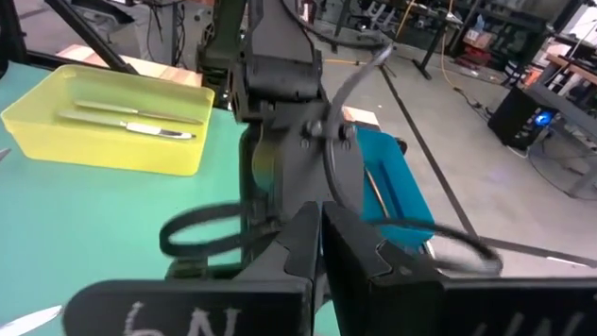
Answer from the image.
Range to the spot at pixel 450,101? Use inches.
148.2 in.
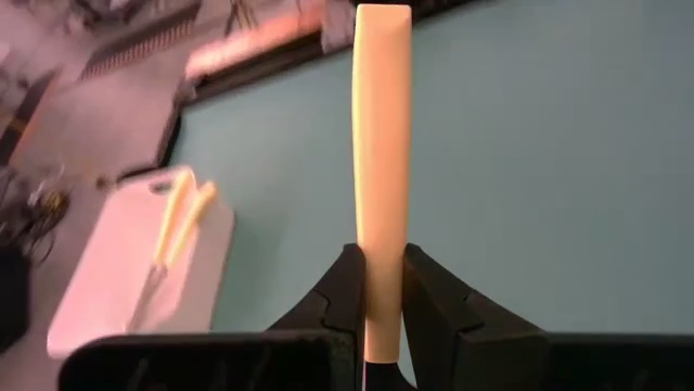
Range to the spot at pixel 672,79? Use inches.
12.3 in.
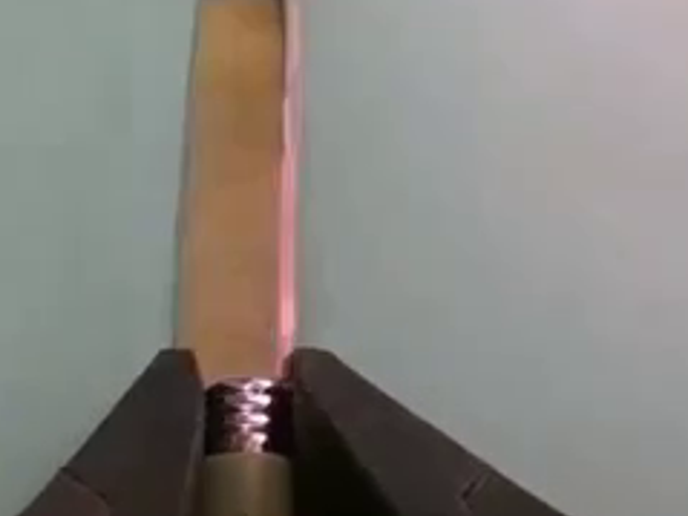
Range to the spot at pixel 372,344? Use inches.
4.6 in.
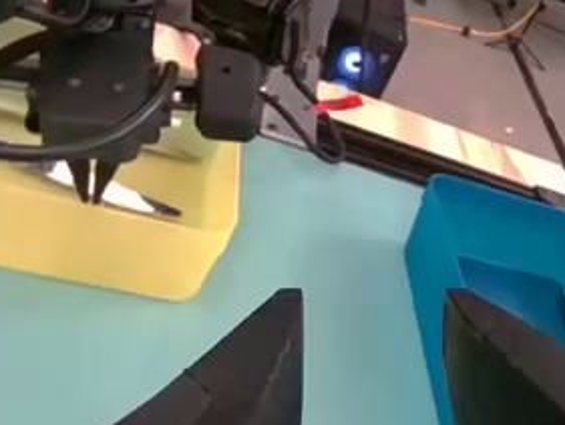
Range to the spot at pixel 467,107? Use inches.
120.8 in.
